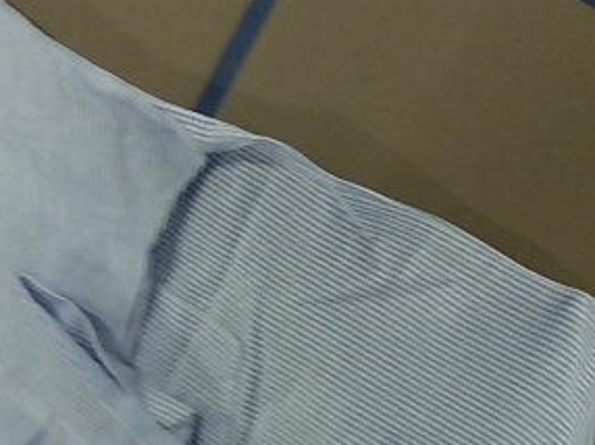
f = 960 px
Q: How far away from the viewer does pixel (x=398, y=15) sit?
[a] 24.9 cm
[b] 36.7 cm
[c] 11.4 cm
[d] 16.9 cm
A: b
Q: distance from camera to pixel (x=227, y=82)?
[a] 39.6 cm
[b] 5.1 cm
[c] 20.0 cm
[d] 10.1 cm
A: a
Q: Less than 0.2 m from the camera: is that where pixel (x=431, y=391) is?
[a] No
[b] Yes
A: a
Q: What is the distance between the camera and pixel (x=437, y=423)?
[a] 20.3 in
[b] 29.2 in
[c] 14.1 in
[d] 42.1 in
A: c
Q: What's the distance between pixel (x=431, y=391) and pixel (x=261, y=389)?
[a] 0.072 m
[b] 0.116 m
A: a
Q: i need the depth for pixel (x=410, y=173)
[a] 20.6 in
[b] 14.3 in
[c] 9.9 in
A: b
